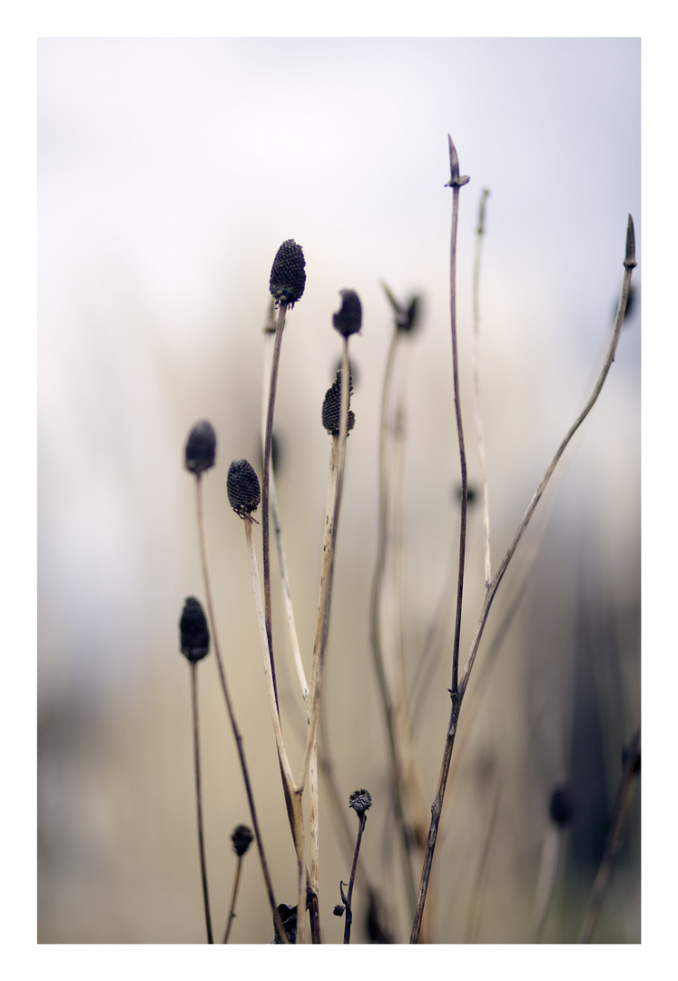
The object referred to as the cone-shaped seed pod at (194, 630) is roughly 2 cm long.
A gripper closing on the cone-shaped seed pod at (194, 630) needs an opening of about 1 cm.
